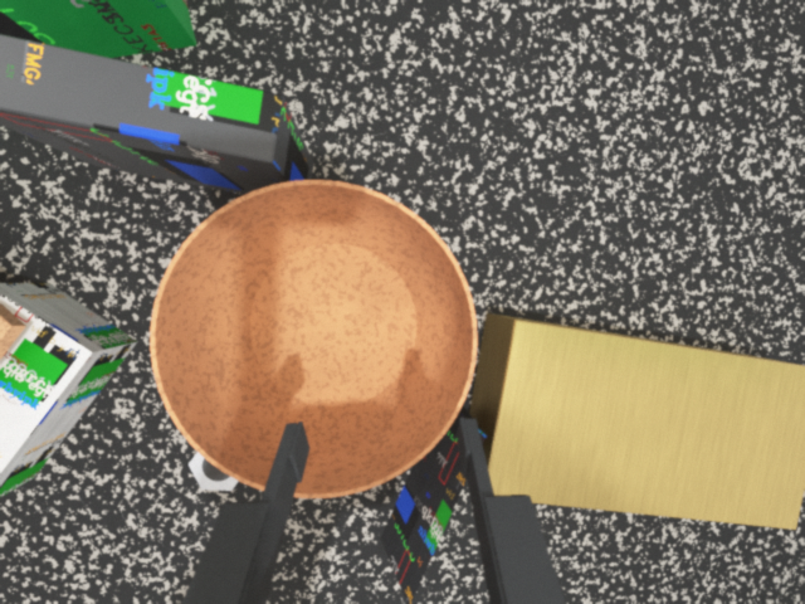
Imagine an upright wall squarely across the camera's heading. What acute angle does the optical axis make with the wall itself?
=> approx. 6 deg
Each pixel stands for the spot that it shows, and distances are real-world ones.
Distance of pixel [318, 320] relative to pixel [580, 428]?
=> approx. 180 millimeters
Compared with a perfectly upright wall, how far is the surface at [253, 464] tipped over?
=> approx. 2 deg
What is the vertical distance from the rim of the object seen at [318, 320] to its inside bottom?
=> approx. 66 millimeters
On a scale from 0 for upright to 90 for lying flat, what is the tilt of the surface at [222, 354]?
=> approx. 27 deg
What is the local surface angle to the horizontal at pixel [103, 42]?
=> approx. 90 deg
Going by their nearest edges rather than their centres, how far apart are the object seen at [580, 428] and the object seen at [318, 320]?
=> approx. 27 millimeters
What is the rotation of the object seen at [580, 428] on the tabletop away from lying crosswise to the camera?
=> approx. 9 deg
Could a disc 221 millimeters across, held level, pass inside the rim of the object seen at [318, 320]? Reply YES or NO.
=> NO
